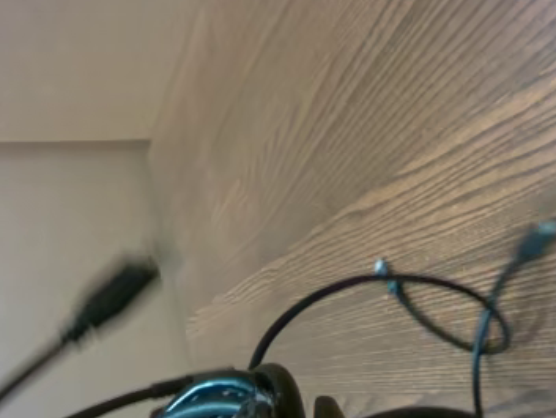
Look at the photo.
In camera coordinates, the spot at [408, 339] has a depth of 39cm.
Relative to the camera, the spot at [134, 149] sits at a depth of 113cm.
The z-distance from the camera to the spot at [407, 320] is 39cm.
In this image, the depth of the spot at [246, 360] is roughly 72cm.
